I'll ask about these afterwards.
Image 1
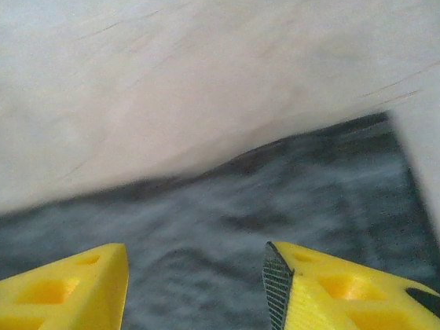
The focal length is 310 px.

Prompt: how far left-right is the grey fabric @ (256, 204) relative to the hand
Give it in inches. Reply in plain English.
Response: For the fingers to line up with the grey fabric @ (256, 204), the hand should shift 1.3 inches to the right.

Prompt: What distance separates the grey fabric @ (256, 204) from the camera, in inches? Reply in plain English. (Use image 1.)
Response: The estimated depth of the grey fabric @ (256, 204) from the camera is 6.4 inches.

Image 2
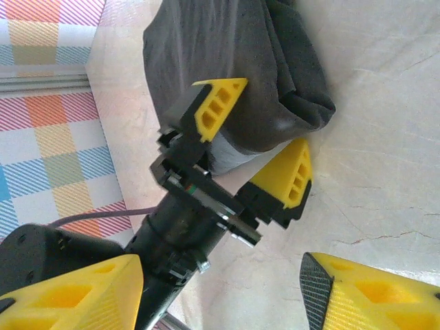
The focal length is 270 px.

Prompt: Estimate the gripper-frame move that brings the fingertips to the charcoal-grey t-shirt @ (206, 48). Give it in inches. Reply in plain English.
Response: The gripper-frame move from the fingertips to the charcoal-grey t-shirt @ (206, 48) is 0.5 inches to the left, 2.3 inches up and 8.5 inches forward.

